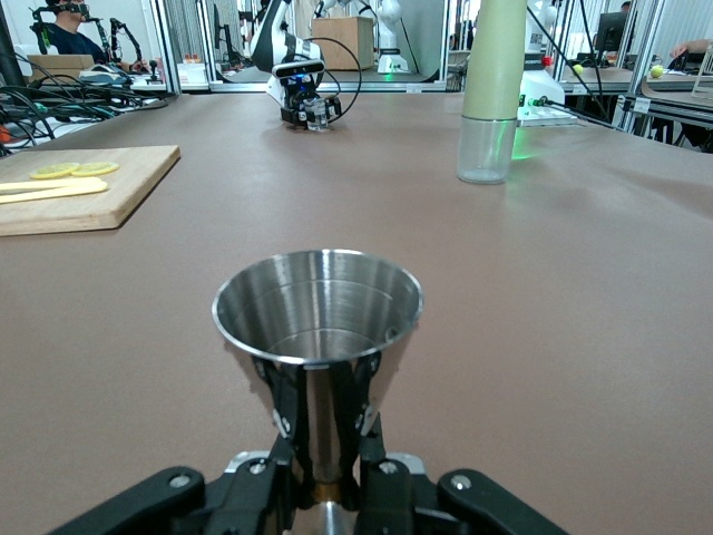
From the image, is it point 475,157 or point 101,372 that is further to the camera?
point 475,157

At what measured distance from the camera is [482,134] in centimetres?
55.7

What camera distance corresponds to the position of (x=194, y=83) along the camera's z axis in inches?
84.60

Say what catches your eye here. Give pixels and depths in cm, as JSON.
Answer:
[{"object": "steel jigger", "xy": [318, 323], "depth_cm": 14.2}]

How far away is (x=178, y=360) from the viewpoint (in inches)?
10.05

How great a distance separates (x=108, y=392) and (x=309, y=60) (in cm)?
85.2

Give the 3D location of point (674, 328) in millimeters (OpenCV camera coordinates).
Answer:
(209, 37, 285)

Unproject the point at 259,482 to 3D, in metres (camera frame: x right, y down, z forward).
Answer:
(-0.026, 0.054, 0.110)

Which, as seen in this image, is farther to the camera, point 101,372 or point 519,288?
point 519,288

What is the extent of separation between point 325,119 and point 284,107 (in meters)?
0.09

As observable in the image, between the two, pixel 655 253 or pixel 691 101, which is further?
pixel 691 101

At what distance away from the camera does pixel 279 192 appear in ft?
1.81

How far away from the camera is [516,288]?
1.095 feet

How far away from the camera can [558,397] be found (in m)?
0.23

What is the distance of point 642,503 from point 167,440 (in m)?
0.21

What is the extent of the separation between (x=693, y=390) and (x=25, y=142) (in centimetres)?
109.1

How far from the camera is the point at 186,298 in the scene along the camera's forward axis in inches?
12.57

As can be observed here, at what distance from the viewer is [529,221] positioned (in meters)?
0.46
